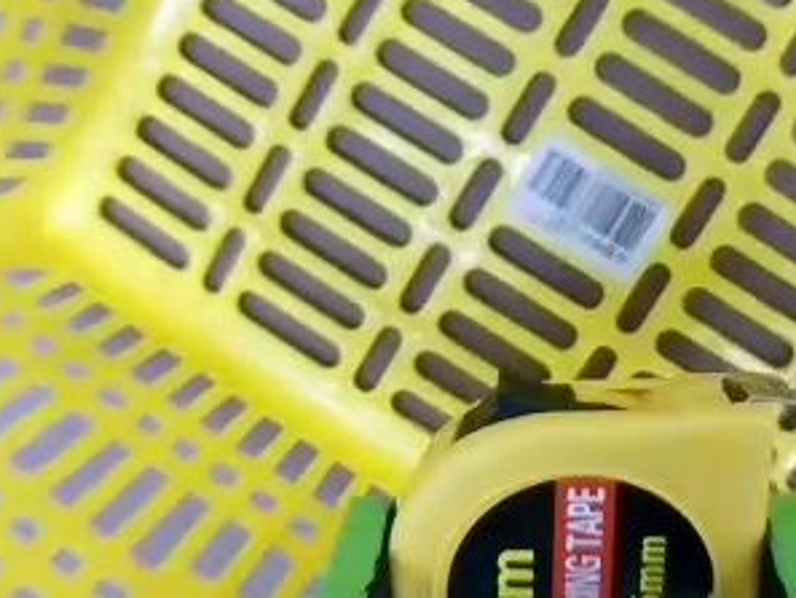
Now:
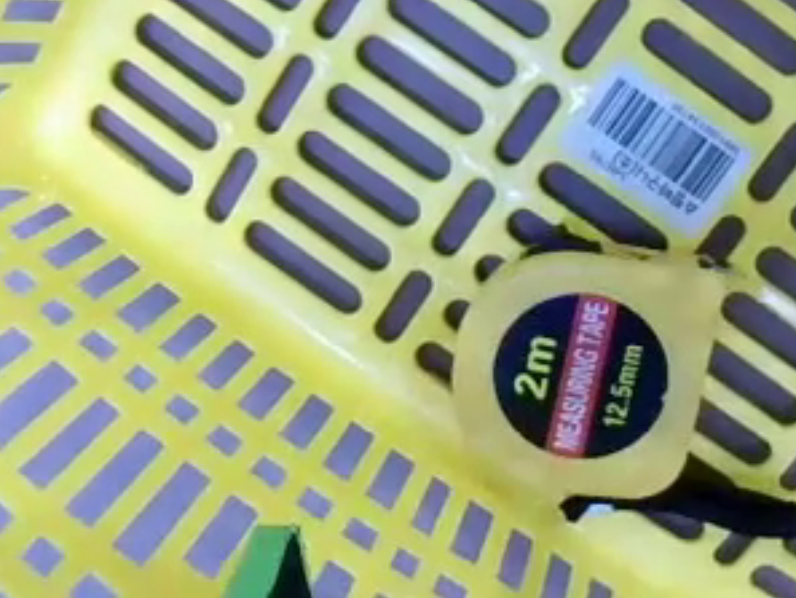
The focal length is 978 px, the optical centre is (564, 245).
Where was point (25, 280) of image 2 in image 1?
[46, 343]
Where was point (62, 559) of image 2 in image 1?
[82, 564]
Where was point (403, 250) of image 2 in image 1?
[375, 310]
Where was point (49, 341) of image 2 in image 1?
[69, 393]
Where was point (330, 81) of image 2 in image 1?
[306, 166]
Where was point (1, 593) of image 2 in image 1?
[30, 590]
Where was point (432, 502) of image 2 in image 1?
hidden
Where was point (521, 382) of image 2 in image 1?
moved
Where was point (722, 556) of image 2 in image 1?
hidden
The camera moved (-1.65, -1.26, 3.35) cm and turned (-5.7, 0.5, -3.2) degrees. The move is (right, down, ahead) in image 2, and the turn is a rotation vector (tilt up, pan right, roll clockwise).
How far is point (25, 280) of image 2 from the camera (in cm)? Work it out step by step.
Same point in image 1: (46, 343)
Lens distortion: too large to triangulate
Depth ≈ 19.9 cm
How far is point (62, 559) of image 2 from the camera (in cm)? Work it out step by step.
Same point in image 1: (82, 564)
Lens distortion: too large to triangulate
Depth ≈ 15.0 cm
